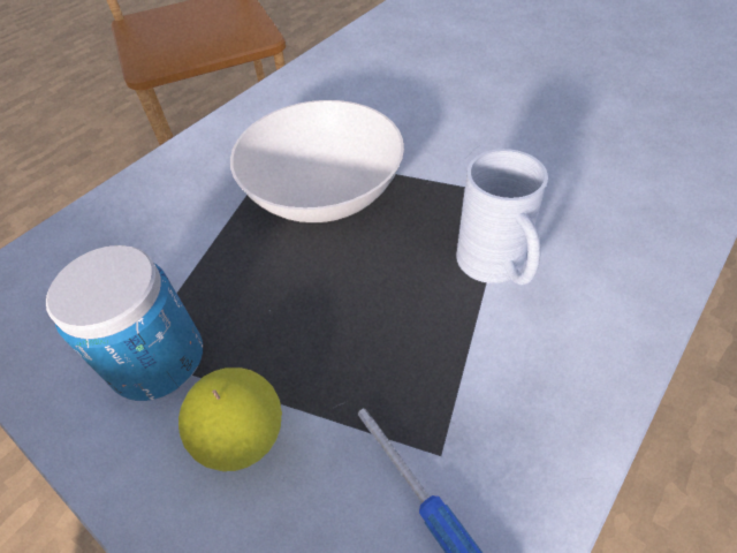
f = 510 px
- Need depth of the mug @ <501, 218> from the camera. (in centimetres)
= 42.3
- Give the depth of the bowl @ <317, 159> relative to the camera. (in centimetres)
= 60.9
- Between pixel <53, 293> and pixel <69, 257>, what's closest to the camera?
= pixel <53, 293>
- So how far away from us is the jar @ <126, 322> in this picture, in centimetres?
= 35.3
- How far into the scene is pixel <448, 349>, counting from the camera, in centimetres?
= 44.6
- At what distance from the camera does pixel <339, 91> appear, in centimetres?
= 71.3
